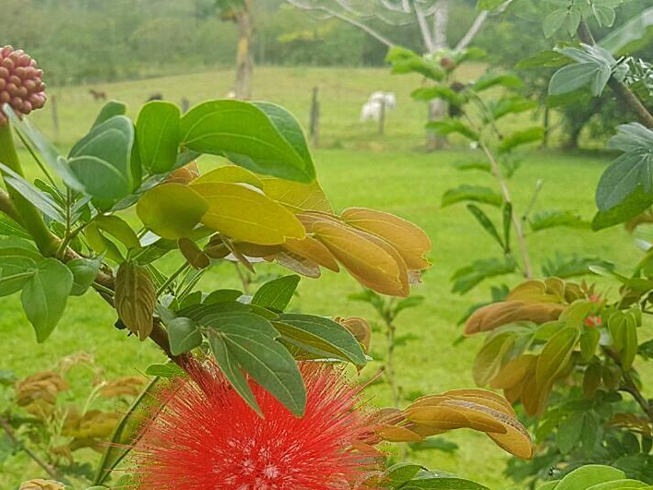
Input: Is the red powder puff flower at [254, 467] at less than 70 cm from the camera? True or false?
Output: true
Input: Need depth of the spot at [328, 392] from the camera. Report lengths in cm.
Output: 34
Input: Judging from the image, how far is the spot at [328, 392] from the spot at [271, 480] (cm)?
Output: 4
